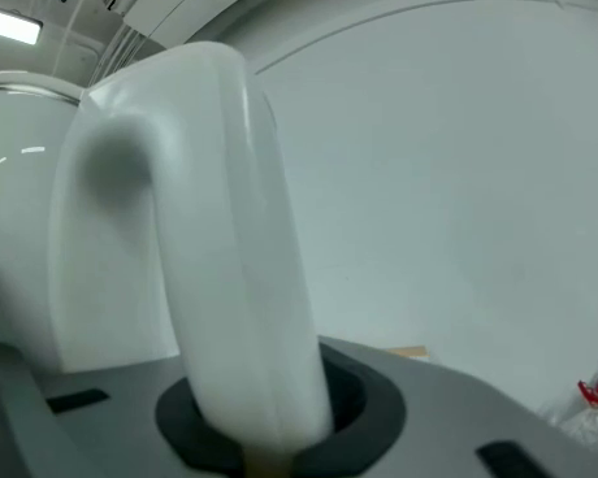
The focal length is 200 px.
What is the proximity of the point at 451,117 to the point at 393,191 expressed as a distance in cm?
34.6

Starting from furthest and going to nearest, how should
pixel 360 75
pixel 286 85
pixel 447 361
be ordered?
pixel 286 85
pixel 360 75
pixel 447 361

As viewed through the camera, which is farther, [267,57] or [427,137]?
[267,57]

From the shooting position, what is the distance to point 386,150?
2.010 feet

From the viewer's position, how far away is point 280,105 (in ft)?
2.603

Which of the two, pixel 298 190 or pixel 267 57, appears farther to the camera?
pixel 267 57

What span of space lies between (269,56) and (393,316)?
135.9 centimetres

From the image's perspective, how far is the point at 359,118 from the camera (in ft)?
2.130

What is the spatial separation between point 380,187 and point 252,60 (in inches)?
42.21

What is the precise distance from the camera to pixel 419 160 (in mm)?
568

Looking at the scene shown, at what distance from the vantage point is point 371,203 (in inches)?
25.04

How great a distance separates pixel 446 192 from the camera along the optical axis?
53.4 cm

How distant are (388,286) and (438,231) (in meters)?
0.235

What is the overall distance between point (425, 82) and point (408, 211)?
1.644 ft

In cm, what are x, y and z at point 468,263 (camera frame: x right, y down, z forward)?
(52.3, 7.4, 50.2)

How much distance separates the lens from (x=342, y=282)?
0.669 metres

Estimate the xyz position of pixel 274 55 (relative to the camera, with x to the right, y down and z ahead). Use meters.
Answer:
(-0.114, -0.994, 0.819)

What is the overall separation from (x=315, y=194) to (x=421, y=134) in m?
0.431

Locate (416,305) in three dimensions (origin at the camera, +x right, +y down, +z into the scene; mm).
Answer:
(377, 213, 563)

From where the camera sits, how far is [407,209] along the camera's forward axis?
586 millimetres

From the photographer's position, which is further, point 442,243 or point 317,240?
point 317,240

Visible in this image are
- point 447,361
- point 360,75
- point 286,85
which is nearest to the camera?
point 447,361

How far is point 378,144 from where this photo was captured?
623 mm
